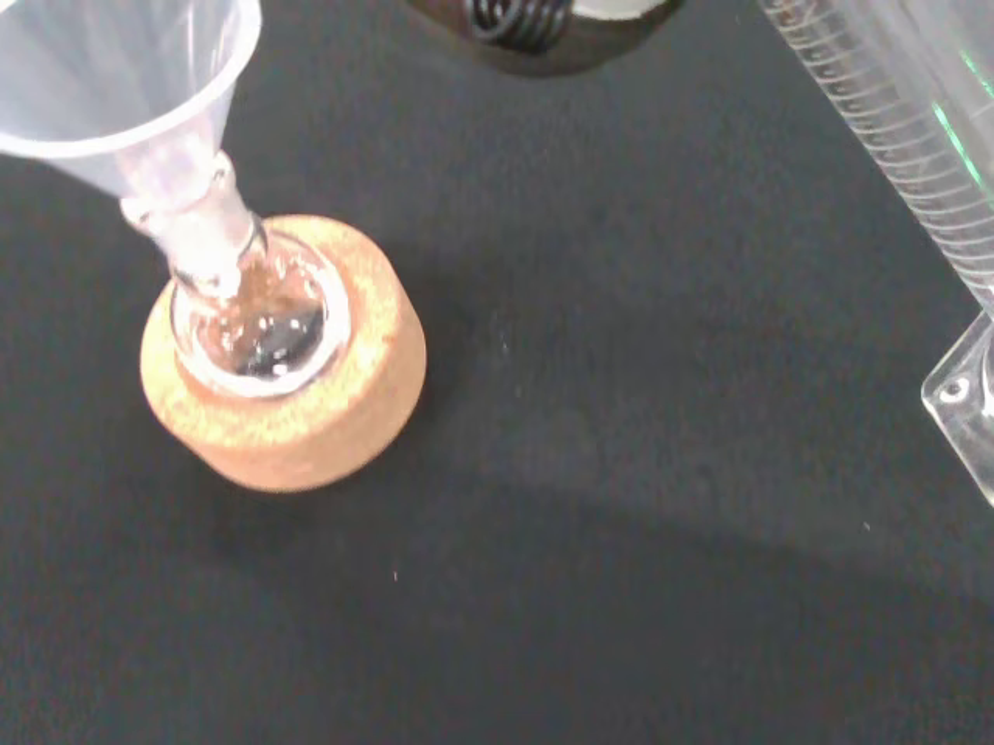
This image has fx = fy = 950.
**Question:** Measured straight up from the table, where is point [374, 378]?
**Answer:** Its height is 2.9 cm.

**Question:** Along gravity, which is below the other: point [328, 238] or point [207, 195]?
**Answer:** Point [328, 238] is lower.

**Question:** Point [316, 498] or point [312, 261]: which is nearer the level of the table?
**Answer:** It's point [316, 498].

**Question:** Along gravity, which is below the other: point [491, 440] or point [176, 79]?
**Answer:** It's point [491, 440].

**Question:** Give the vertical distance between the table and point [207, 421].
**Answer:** Its height is 3.1 cm.

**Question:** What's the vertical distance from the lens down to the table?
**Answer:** It's 25.0 cm up.

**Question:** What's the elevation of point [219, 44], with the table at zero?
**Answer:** It's 11.8 cm up.

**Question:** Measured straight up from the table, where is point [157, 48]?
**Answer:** Its height is 11.6 cm.

